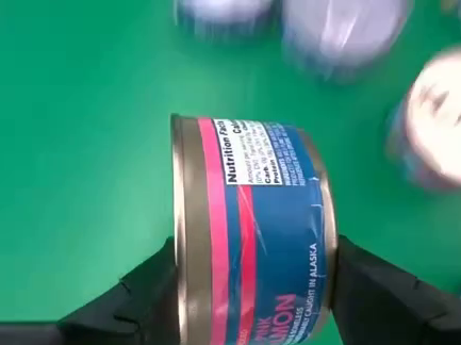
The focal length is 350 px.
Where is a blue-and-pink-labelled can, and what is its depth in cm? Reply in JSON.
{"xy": [256, 233], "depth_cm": 9.0}
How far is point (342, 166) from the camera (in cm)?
25.5
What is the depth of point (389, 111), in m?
0.267
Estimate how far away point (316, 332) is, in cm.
10.4
